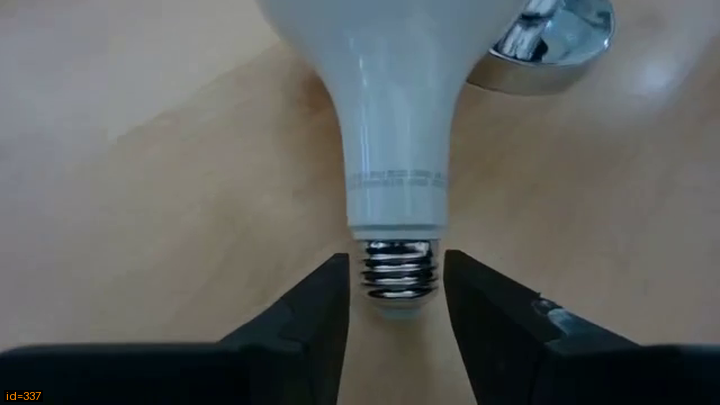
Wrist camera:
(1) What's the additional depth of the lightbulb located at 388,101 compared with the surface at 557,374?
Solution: ~47 mm.
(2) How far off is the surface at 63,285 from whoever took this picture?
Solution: ~110 mm.
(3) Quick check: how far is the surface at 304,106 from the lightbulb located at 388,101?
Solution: ~59 mm.
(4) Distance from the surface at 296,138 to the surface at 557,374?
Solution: ~116 mm.
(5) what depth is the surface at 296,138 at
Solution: ~143 mm.
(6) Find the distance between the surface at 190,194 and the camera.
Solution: ~128 mm.
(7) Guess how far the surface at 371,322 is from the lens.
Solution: ~119 mm.
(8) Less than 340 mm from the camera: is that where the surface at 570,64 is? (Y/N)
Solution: Y.
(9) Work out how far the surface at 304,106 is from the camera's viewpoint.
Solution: ~150 mm.
